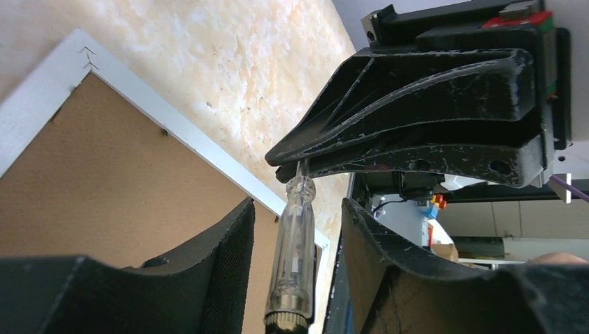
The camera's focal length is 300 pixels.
- Would the point at column 457, row 158 be farther from the viewpoint than the point at column 265, row 225?
- No
- Report the depth value at the point at column 213, row 197. Roughly is fine.
- Around 25 cm
- How far off is the point at column 417, row 255 from whoever took this picture? Roughly is fine.
- Around 9 cm
- Distance of the point at column 124, row 132 from the lens? Roughly is fine.
- Around 20 cm
